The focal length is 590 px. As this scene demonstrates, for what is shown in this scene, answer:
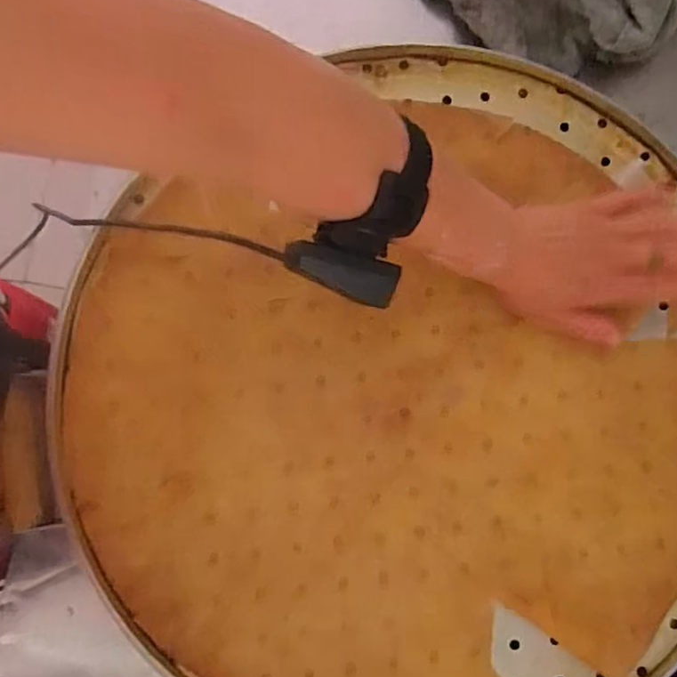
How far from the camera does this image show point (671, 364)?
17.63 inches

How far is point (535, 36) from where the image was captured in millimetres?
569

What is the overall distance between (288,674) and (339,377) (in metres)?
0.220

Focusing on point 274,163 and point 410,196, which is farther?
point 410,196

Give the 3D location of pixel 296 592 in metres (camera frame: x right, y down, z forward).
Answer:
(-0.029, 0.190, 0.431)

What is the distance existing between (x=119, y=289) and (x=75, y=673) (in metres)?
0.332

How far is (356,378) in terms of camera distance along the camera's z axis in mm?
450

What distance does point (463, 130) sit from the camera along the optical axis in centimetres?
47.5

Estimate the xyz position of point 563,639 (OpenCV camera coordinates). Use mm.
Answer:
(166, 222, 409)

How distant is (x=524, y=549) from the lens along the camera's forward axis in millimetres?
428

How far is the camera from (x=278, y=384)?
447 millimetres

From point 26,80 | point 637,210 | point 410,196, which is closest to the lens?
point 26,80

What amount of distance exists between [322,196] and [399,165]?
0.157 ft

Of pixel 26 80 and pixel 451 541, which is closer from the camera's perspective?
pixel 26 80

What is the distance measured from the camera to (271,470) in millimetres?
445

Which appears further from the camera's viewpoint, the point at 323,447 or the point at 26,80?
the point at 323,447

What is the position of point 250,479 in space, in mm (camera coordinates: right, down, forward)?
(-63, 107, 444)

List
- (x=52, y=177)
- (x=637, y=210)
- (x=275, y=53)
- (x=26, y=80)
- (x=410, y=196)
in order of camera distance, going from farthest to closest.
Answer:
(x=52, y=177) > (x=637, y=210) > (x=410, y=196) > (x=275, y=53) > (x=26, y=80)

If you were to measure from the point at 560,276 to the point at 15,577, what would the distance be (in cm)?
51.5

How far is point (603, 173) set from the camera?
1.537ft

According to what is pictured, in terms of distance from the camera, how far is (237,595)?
1.427ft

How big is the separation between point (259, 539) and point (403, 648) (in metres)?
0.134

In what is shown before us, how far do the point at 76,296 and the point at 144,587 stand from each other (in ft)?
0.721
